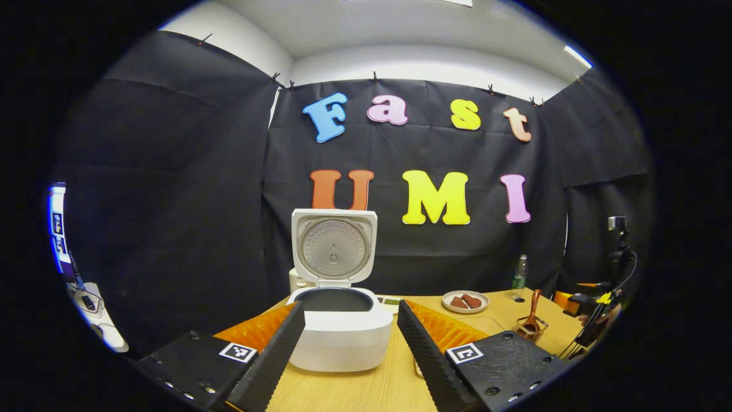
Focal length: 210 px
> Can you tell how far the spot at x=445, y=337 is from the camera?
79 millimetres
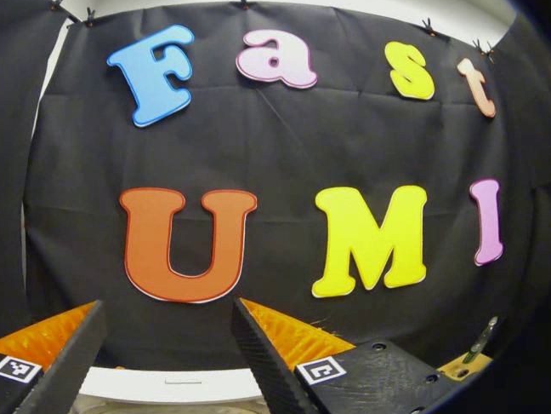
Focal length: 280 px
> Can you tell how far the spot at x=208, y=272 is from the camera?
561 millimetres
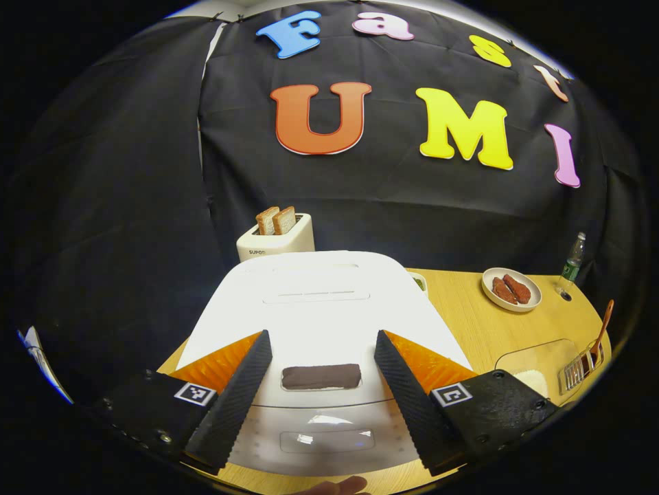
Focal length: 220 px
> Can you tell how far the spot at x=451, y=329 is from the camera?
356 millimetres
